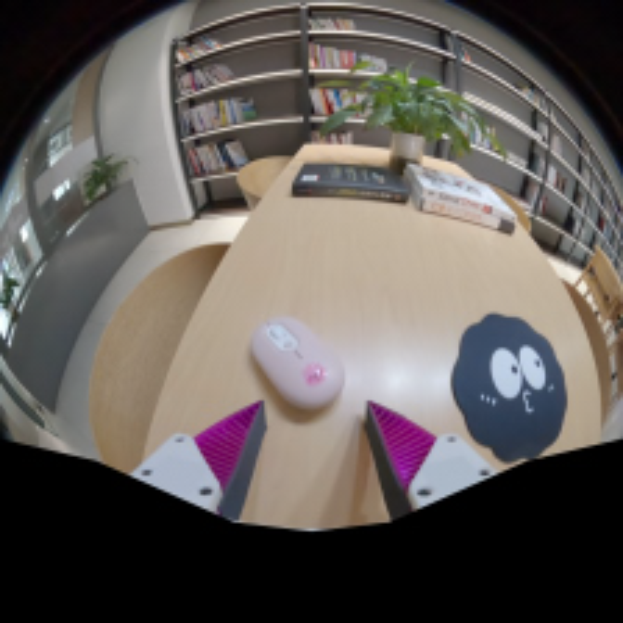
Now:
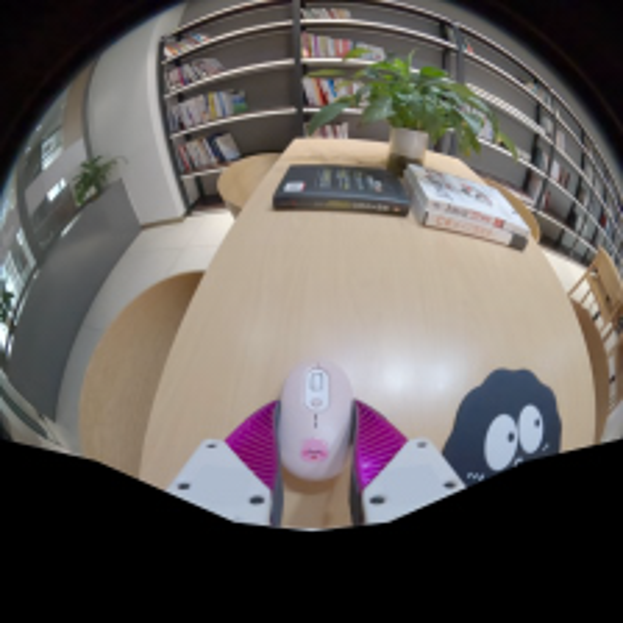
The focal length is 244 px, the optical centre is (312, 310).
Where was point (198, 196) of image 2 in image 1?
[207, 200]
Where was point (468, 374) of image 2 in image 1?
[465, 314]
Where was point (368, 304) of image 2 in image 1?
[376, 261]
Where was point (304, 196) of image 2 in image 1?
[319, 184]
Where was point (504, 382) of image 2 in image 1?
[500, 324]
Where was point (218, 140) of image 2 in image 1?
[228, 146]
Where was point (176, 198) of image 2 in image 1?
[185, 201]
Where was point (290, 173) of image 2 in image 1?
[305, 169]
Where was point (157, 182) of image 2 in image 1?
[167, 184]
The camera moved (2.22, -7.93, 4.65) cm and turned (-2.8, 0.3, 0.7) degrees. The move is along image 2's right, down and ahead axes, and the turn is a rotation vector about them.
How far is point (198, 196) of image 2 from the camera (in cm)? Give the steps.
Match in image 1: (207, 200)
Lens distortion: too large to triangulate
Estimated depth ~ 211.1 cm
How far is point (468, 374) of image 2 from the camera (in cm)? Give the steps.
Match in image 1: (465, 314)
Lens distortion: too large to triangulate
Estimated depth ~ 21.9 cm
